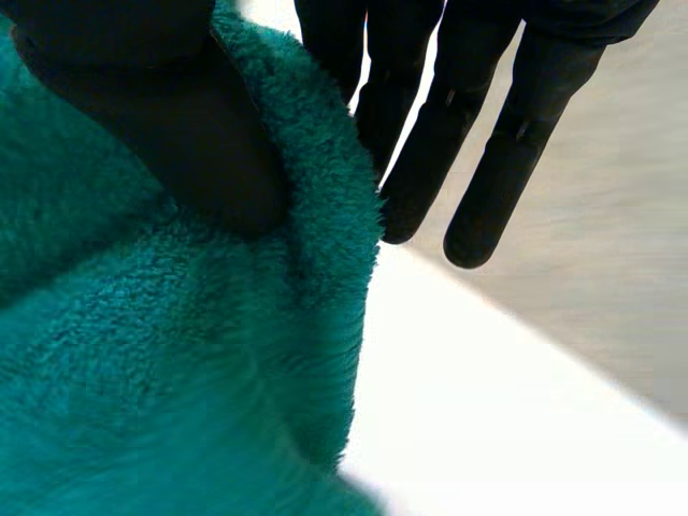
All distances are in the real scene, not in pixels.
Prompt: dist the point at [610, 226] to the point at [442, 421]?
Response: approximately 16.5 inches

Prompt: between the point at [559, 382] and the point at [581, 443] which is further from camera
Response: the point at [559, 382]

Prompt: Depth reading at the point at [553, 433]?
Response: approximately 12.8 inches

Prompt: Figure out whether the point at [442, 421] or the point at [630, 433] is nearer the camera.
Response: the point at [442, 421]

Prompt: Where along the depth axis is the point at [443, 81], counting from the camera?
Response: approximately 5.3 inches

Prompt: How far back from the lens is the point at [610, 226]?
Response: approximately 22.0 inches

